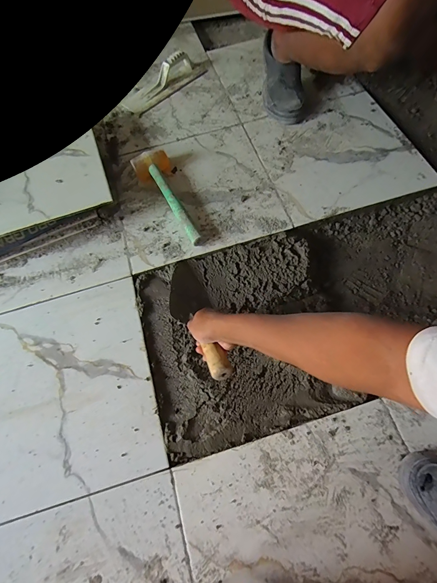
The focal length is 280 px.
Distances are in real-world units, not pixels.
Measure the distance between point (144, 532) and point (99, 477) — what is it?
0.118 m

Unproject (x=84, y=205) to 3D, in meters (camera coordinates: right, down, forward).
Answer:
(-0.303, -0.196, 0.648)

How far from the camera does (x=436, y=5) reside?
1.659ft

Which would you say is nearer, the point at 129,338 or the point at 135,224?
the point at 129,338

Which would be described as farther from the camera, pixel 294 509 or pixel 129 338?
pixel 129 338

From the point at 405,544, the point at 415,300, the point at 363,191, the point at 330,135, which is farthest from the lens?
the point at 330,135

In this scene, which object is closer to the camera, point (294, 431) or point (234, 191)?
point (294, 431)

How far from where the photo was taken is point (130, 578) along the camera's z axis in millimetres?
440

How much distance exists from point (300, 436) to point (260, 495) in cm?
11.6

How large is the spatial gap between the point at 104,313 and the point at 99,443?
10.08 inches

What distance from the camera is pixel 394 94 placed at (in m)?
0.894

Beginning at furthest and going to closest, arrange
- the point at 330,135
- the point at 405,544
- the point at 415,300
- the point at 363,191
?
the point at 330,135, the point at 363,191, the point at 415,300, the point at 405,544

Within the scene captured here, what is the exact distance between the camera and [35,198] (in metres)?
0.662

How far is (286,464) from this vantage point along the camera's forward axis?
0.488m

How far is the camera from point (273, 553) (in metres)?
0.440

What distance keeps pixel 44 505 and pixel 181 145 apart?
0.885 metres

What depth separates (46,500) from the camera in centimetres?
48.8

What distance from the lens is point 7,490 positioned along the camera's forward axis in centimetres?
49.8

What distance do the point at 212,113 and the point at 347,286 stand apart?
66.2 cm

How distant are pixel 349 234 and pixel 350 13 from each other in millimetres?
409

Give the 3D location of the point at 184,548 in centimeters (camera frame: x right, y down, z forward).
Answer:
(-5.4, 40.9, 45.0)

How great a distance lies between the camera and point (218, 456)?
500 millimetres

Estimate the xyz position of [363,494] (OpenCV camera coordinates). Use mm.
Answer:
(237, 332, 463)
